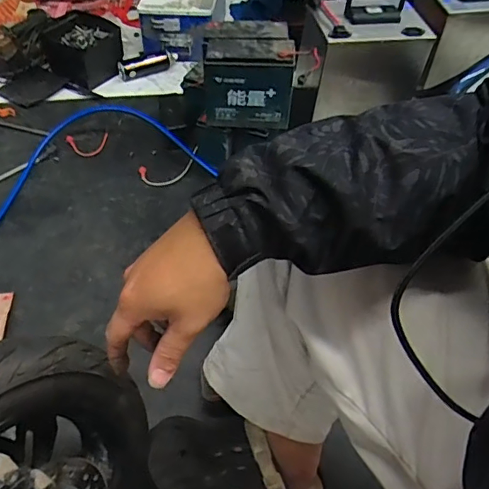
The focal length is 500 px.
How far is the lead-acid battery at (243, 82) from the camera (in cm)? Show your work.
Edge pixels: (249, 21), (249, 129)
Real size ≈ 23.9 cm
Apparent size = 129 − 21 = 108 px
Depth = focal length × real size / apparent size = 500 × 23.9 / 108 = 110.6 cm
